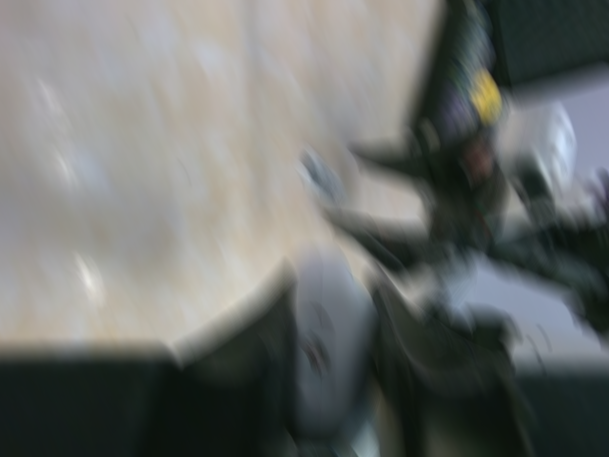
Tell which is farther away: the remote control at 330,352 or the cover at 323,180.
the cover

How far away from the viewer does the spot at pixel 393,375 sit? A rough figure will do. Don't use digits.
seventy-three millimetres

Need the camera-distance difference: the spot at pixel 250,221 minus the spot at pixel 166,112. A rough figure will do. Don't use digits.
seventy millimetres

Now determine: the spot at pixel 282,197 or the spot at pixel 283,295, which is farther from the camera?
the spot at pixel 282,197

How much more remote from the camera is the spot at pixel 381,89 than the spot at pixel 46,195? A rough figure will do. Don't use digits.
two hundred nineteen millimetres

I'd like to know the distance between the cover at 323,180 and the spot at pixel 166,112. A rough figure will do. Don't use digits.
one hundred fifty-six millimetres

